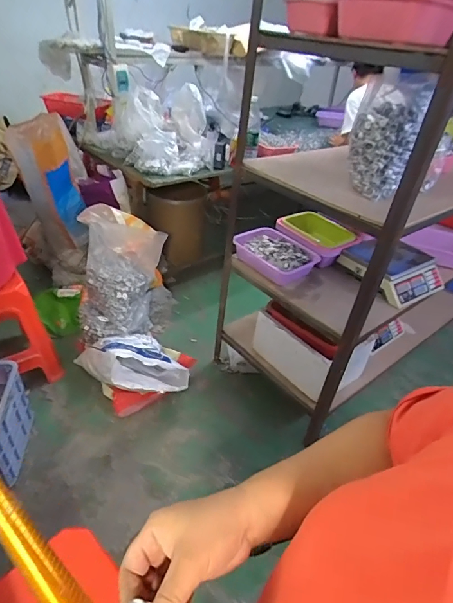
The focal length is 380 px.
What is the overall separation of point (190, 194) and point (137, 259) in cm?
78.0

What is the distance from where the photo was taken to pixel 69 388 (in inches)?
65.27

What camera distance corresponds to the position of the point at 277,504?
32.3cm

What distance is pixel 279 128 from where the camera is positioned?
232.0cm

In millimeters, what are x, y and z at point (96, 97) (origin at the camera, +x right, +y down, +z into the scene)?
(-735, -1159, 2184)

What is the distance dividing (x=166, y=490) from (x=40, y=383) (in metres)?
0.720

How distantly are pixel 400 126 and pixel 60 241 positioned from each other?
1.732 metres

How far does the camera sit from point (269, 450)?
1.480m

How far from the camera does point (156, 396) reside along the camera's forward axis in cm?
160.1

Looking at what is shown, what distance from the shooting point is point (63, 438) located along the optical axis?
1455mm

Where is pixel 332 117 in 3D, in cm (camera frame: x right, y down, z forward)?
(60.8, -105.6, 221.3)

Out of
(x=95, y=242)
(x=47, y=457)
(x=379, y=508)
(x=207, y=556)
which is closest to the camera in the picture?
(x=379, y=508)

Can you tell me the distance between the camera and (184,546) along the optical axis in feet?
0.959

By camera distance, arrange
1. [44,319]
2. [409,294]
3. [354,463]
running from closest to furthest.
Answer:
1. [354,463]
2. [409,294]
3. [44,319]

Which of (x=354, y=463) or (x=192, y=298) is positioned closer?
(x=354, y=463)

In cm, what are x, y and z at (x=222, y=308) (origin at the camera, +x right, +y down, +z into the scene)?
(-1.5, 2.9, 167.2)

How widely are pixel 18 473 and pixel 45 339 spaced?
50.9cm

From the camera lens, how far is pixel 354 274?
4.469 ft

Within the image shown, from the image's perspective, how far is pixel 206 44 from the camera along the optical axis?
198.4 centimetres

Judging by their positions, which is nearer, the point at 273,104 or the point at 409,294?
the point at 409,294

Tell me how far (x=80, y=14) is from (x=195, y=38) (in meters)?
0.617

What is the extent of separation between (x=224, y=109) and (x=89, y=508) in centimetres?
208.3

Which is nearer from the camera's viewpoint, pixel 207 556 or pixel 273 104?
pixel 207 556
